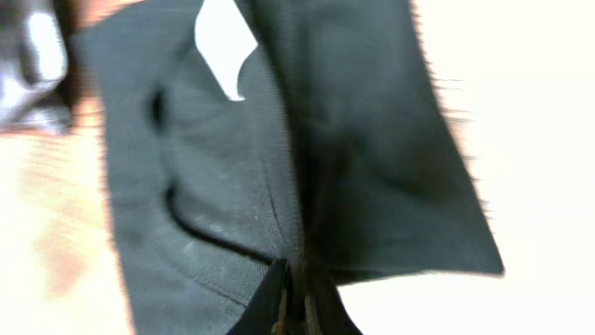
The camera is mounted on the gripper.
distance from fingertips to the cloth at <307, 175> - 8.7 centimetres.
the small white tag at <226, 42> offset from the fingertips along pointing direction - 13.9 centimetres.
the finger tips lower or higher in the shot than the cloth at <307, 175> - Lower.
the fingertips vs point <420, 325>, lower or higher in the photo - Higher.
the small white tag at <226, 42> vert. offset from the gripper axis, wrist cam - Up by 6.3 centimetres.
